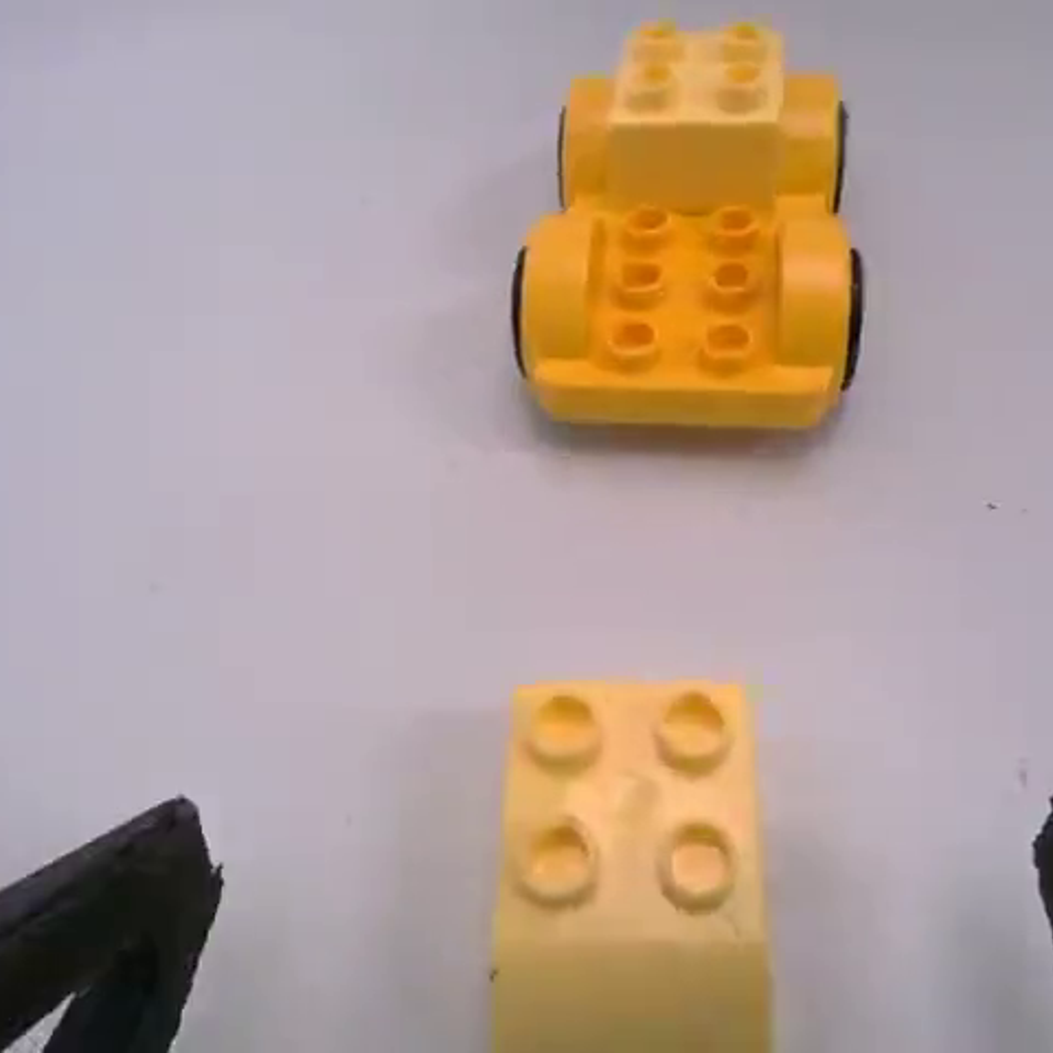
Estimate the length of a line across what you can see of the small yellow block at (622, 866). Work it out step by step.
Physical size ≈ 3.0 cm
Edges: (501, 866), (762, 866)
Apparent size = 762 − 501 = 261 px
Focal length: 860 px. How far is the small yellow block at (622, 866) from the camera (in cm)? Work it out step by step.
Depth = focal length × physical size ÷ apparent size = 860 × 3.0 ÷ 261 = 9.9 cm
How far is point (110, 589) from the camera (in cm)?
15.3
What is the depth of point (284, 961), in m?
0.117
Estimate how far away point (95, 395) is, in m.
0.181
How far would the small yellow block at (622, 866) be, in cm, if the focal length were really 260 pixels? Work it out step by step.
Depth = focal length × physical size ÷ apparent size = 260 × 3.0 ÷ 261 = 3.0 cm
